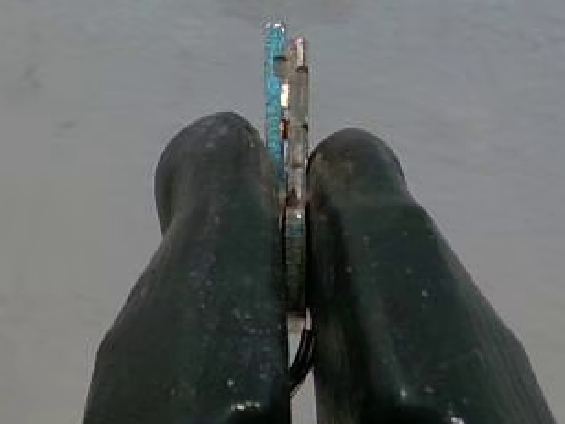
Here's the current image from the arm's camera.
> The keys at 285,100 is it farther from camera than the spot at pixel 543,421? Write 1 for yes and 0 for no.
1
